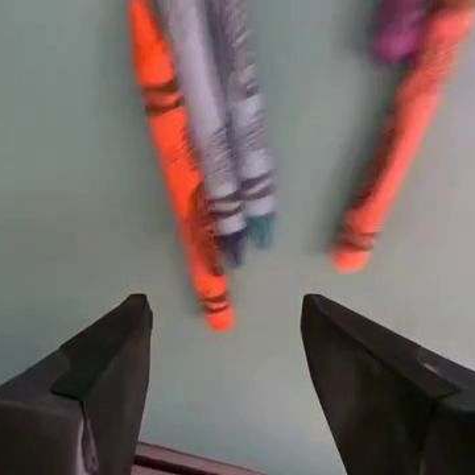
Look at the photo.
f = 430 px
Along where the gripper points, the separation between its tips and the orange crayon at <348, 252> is 0.04 m.
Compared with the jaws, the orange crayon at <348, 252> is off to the right.
